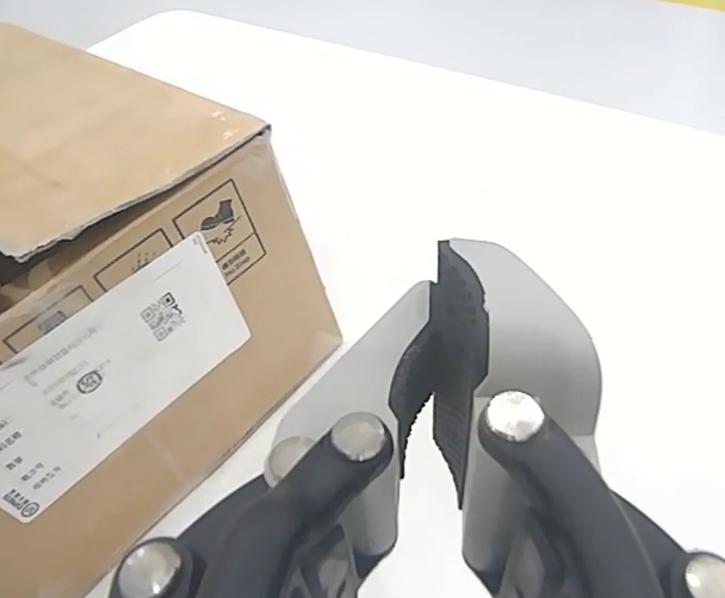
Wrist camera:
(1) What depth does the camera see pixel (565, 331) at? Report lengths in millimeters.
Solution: 98 mm.
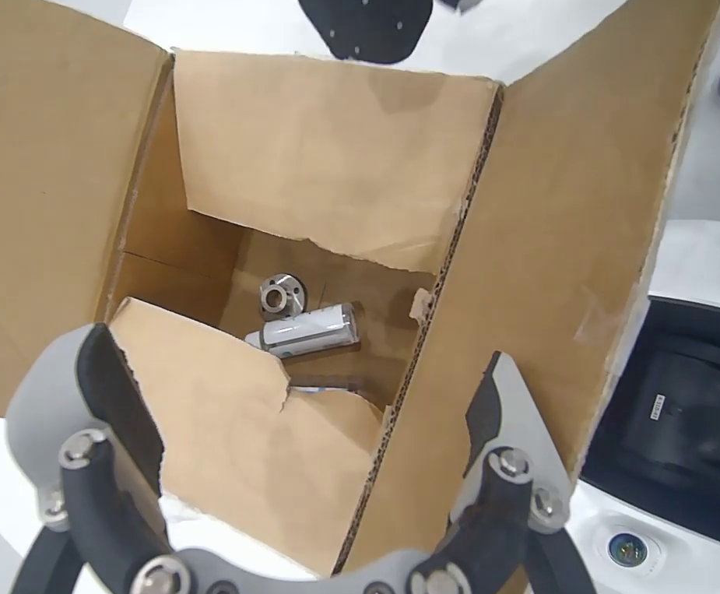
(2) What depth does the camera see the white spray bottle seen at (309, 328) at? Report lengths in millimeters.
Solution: 354 mm.
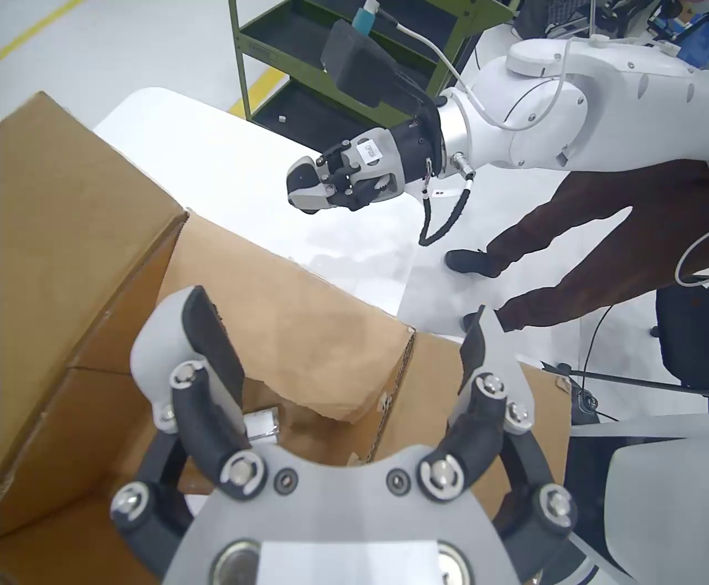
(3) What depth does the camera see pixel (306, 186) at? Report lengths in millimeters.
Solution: 283 mm.
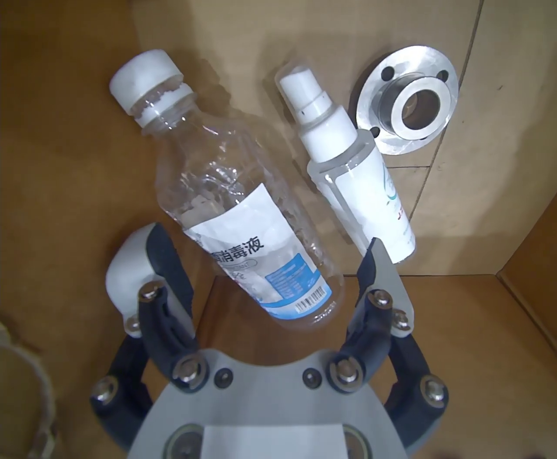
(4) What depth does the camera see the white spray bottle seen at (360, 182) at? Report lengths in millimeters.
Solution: 120 mm.
